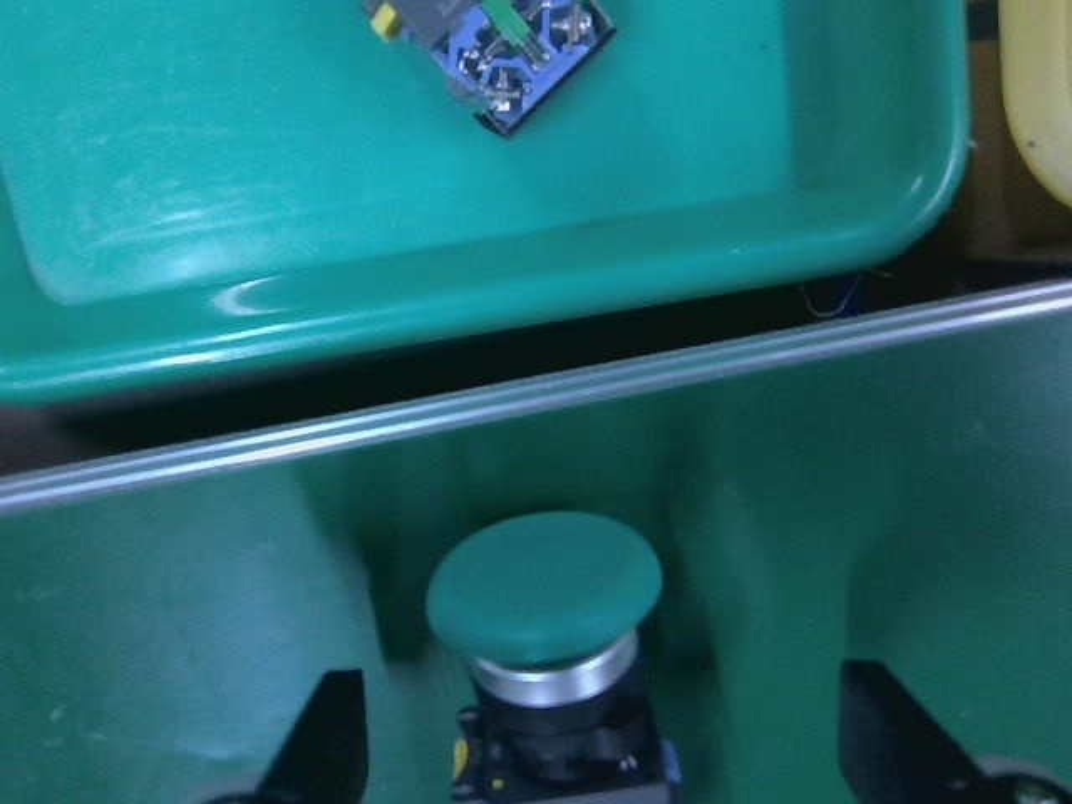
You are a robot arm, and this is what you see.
Q1. How wide is the green button where the fingers would close on it (mm)? Digits only.
A1. 40

Q2. How far off is the green tray at (247,183) from whoever took this picture (mm)? Digits only.
A2. 195

Q3. Compute the depth of the green button in camera coordinates. Answer in mm. Digits only.
A3. 131

